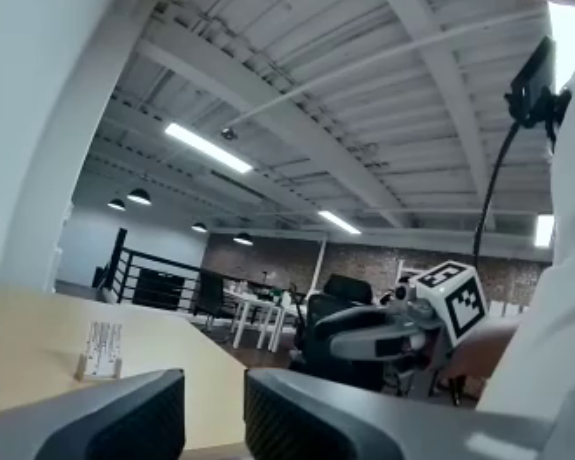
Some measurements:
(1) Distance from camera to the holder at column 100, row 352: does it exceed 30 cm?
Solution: Yes.
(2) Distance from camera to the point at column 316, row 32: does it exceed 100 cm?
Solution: Yes.
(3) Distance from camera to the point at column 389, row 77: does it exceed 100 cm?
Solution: Yes.
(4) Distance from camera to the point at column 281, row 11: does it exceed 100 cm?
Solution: Yes.
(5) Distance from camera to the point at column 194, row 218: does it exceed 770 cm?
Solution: No.
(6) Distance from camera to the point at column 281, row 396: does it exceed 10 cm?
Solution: No.
